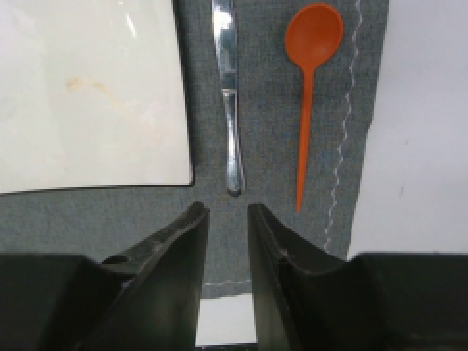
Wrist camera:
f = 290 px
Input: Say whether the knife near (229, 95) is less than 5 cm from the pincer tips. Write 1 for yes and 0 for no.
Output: 0
